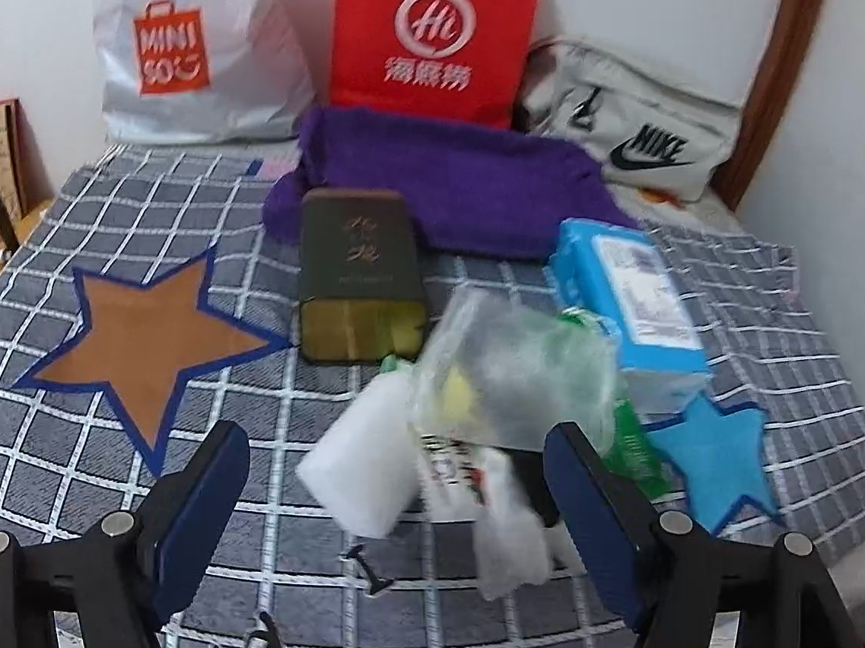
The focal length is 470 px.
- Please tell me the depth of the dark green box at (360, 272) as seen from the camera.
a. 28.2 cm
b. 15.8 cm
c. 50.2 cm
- a
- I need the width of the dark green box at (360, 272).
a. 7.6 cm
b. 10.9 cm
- a
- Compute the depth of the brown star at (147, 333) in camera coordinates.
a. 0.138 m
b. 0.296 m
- b
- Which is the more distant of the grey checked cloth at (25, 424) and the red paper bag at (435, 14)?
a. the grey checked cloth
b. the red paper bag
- b
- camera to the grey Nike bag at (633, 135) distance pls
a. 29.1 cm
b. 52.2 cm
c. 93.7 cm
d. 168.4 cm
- b
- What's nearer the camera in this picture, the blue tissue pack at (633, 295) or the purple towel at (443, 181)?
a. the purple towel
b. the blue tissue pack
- b
